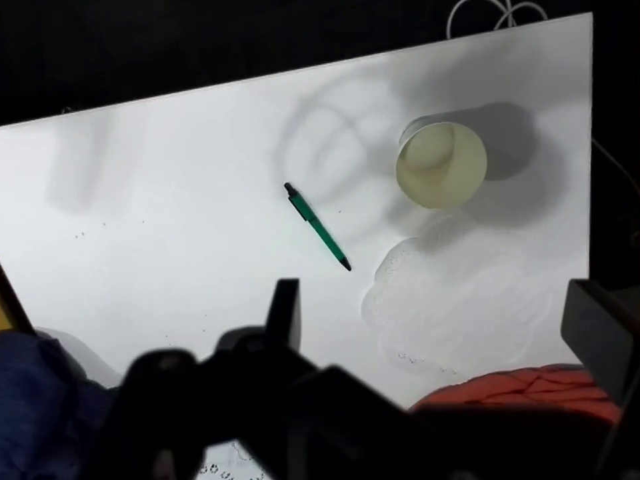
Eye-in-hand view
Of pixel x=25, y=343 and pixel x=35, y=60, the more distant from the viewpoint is pixel x=35, y=60.
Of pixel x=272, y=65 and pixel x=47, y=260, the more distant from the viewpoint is pixel x=272, y=65.
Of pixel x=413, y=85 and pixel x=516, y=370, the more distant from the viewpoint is pixel x=516, y=370.
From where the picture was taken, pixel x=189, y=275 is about 65.0 cm away.
